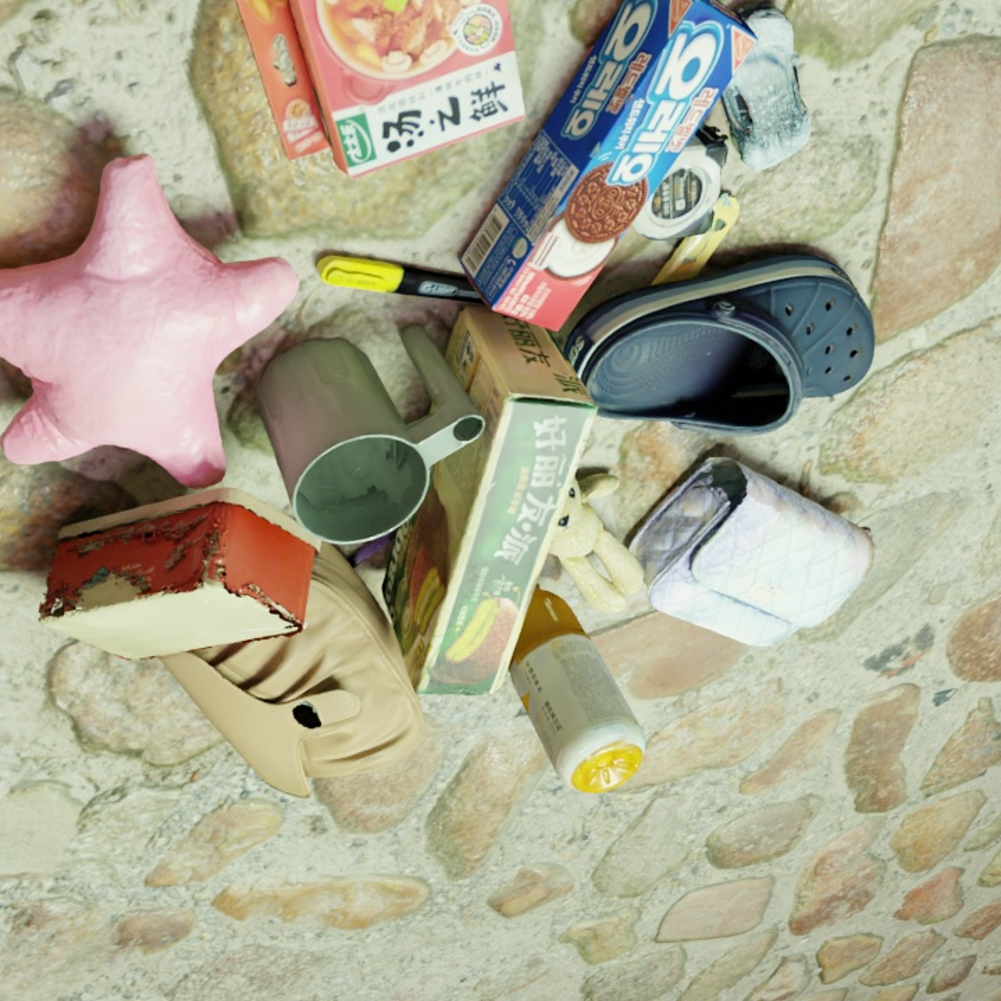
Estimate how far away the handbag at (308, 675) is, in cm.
90.1
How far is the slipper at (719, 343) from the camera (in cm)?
85.0
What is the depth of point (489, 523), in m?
0.803
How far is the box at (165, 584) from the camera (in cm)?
77.6
